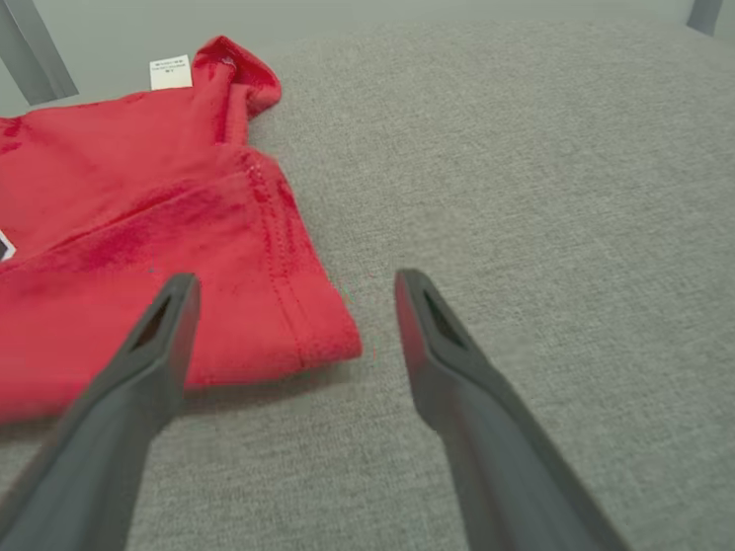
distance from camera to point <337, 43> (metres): 0.339
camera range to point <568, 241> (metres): 0.191
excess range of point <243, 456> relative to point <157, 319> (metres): 0.051
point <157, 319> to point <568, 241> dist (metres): 0.153
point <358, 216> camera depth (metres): 0.202
